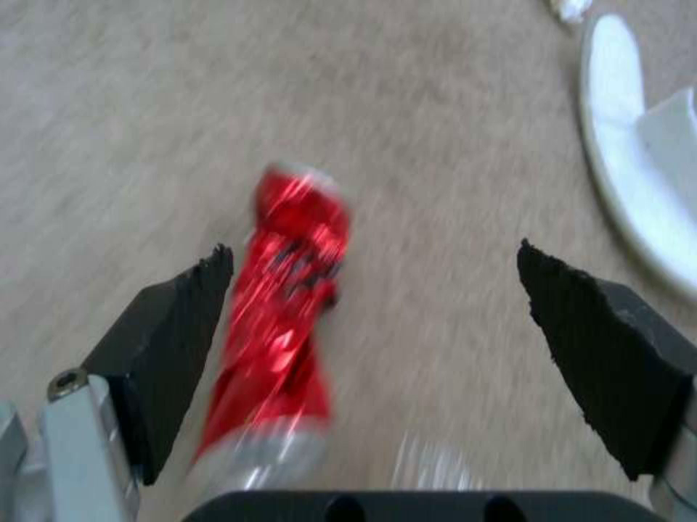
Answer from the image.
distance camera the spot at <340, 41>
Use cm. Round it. 31
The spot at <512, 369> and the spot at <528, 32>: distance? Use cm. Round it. 31
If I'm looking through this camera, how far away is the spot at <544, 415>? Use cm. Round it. 21
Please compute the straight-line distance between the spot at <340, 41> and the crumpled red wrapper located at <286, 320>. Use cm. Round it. 22
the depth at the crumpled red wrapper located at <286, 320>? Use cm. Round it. 16
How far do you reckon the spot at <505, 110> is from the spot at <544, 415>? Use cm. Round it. 21
